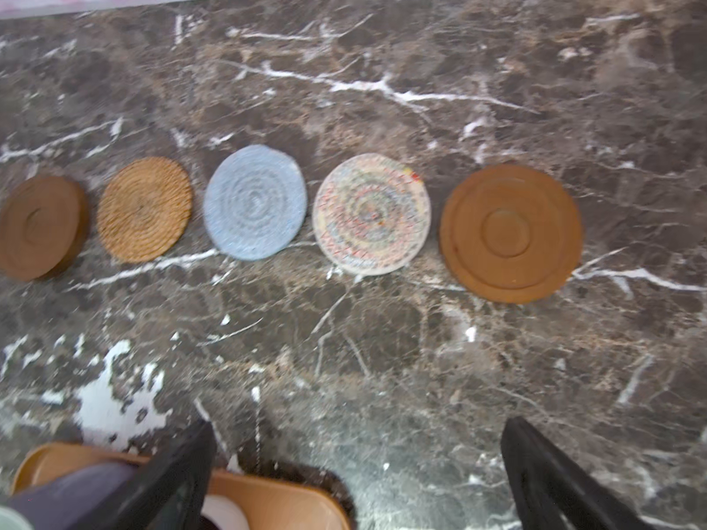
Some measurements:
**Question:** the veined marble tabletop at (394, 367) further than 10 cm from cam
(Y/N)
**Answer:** Y.

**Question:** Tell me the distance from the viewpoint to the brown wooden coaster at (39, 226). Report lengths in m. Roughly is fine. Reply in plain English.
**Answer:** The z-distance from the camera to the brown wooden coaster at (39, 226) is 0.32 m.

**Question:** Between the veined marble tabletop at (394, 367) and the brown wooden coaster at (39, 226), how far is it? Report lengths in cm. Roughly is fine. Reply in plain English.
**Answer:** The 3D distance between the brown wooden coaster at (39, 226) and the veined marble tabletop at (394, 367) comes to 40 cm.

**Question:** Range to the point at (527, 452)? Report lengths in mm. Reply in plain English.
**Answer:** The point at (527, 452) is at a depth of 80 mm.

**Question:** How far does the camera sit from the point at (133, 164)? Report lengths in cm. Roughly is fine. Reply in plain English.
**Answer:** The point at (133, 164) sits 32 cm from the camera.

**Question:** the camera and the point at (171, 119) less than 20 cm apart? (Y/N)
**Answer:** N.

